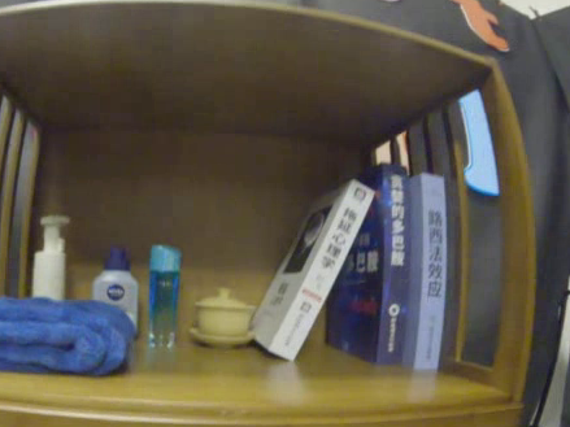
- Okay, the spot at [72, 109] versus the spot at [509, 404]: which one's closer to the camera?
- The spot at [509, 404]
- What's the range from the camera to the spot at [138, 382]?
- 11.4 in
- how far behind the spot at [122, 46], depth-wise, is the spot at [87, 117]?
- 6.9 in
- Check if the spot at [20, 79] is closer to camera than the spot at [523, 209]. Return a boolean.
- False
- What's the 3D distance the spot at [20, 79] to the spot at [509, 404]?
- 25.9 in
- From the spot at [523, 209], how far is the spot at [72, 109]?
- 22.5 in
